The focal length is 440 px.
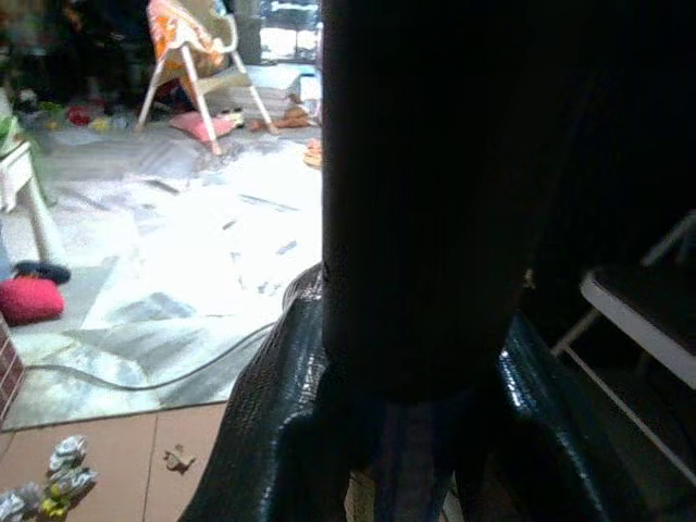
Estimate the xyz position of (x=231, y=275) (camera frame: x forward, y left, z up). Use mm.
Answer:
(1403, 372, -73)

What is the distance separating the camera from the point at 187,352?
1.123 metres

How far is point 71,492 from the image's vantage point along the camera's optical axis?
2.653ft

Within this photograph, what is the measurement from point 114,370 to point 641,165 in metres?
1.234

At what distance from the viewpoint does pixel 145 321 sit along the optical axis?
1206 millimetres

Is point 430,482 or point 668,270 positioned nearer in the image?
point 430,482

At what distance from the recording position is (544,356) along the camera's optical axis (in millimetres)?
64

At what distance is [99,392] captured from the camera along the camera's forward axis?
3.308ft

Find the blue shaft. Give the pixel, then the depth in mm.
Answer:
(408,479), 70 mm

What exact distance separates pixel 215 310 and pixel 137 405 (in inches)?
13.41

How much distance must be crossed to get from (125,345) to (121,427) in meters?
0.250

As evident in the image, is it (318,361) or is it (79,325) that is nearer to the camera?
(318,361)

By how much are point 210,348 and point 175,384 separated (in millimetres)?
130

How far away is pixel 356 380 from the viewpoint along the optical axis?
2.41 inches

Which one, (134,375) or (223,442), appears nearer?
(223,442)

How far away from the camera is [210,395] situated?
1021 millimetres

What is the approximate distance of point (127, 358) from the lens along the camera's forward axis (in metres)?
1.096

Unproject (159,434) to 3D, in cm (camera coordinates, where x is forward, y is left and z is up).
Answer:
(93.3, 40.0, -38.5)
